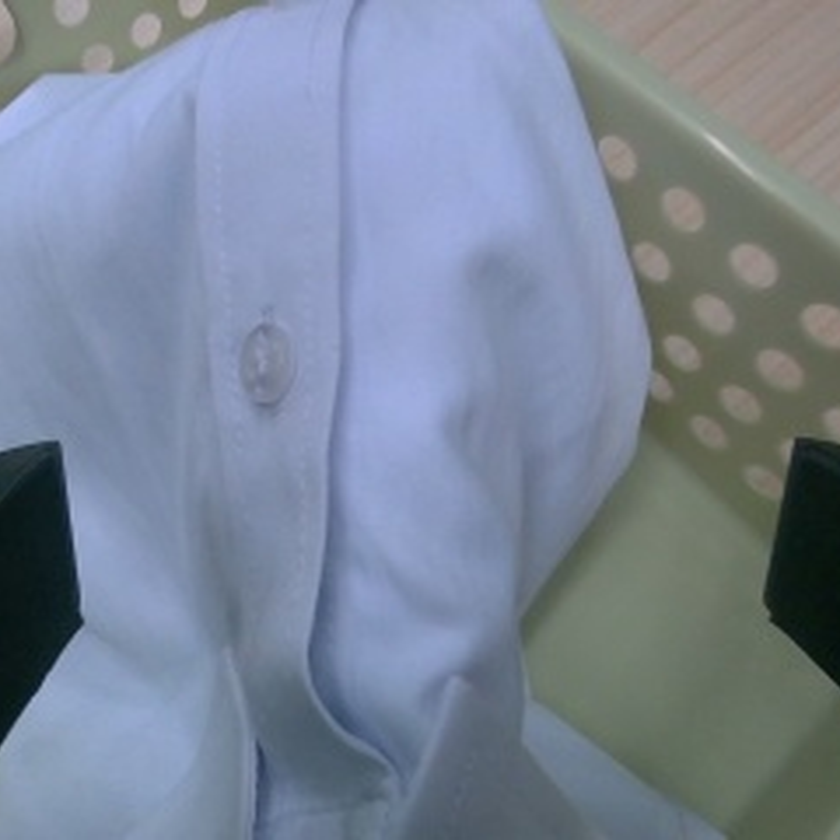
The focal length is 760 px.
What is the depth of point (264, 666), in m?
0.099
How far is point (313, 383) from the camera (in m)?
0.099
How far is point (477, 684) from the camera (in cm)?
9.4
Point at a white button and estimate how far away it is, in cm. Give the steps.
Position in the image: (267, 362)
Endpoints: (266, 323), (266, 404)
Size in pixels = 404 - 323 = 81 px
True size: about 1.1 cm
Depth = focal length * true size / size in pixels = 760 * 1.1 / 81 = 10.3 cm
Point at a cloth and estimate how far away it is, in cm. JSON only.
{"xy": [267, 285], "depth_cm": 10.6}
